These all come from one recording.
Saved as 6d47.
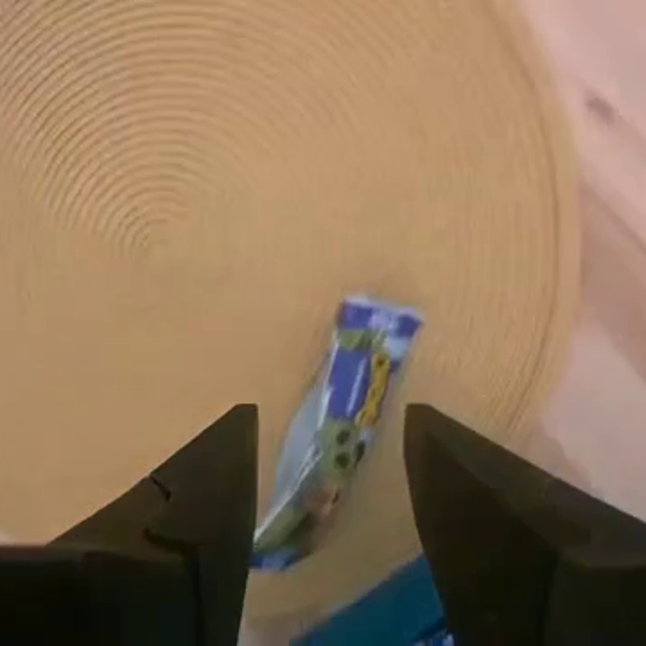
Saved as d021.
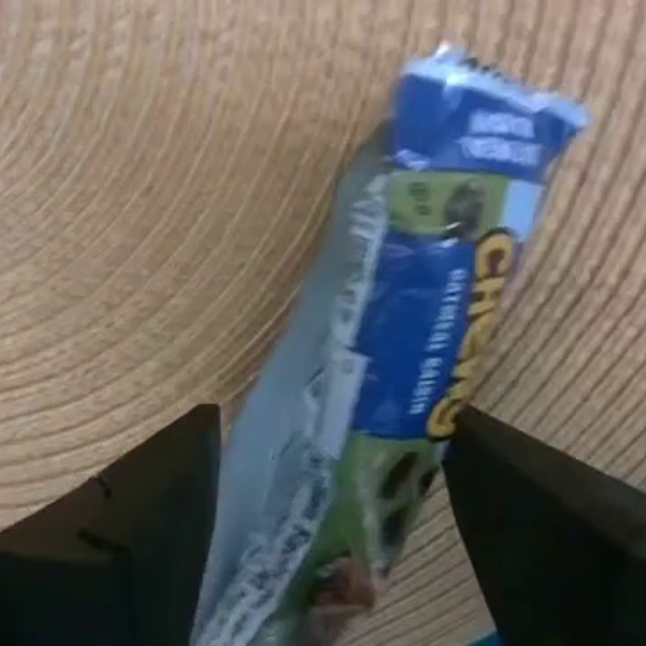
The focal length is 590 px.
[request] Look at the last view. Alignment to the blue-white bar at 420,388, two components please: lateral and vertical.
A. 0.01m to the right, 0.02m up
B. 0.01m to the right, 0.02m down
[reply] A.
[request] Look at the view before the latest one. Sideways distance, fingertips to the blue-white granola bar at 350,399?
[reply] 0.02m to the right
